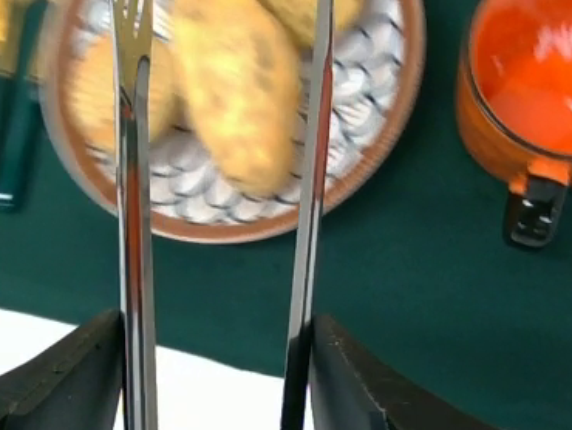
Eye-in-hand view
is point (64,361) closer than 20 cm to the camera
Yes.

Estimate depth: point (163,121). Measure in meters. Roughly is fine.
That's 0.32 m.

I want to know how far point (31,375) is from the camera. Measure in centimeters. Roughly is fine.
The depth is 10 cm.

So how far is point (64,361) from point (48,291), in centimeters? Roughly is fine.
About 28 cm, straight-line.

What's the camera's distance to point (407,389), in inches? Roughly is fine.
Somewhere near 4 in.

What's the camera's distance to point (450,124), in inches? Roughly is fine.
About 13 in from the camera.

